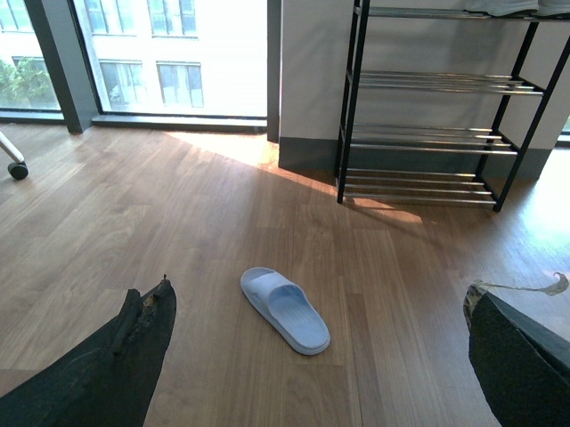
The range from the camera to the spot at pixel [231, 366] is 25.0 inches.
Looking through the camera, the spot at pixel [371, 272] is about 32.8 inches away.
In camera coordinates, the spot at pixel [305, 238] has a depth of 37.1 inches.
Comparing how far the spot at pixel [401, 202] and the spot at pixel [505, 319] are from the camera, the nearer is the spot at pixel [505, 319].
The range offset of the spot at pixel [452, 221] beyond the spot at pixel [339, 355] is 14.9 inches.
